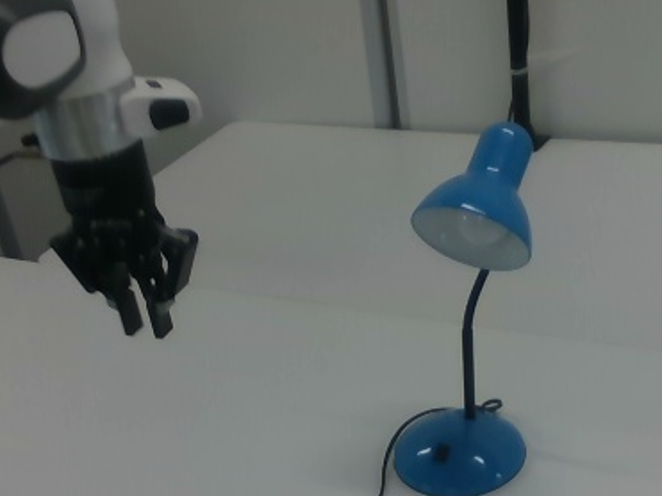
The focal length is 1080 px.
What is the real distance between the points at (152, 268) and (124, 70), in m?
0.17
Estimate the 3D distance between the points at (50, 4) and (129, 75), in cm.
10.7
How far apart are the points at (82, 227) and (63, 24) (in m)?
0.20
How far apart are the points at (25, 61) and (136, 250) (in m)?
0.21
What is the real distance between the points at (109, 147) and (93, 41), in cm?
7.9
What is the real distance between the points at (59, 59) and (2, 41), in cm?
4.8
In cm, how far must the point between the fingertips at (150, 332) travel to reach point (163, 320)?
3.0
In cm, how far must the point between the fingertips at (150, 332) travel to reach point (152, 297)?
5.2
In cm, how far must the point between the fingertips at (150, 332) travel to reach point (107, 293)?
5.3
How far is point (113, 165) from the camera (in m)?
0.85
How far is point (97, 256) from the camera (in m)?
0.92
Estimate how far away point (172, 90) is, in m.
0.86
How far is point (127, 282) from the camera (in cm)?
95.8
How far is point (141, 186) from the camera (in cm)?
87.9
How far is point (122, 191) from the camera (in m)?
0.86
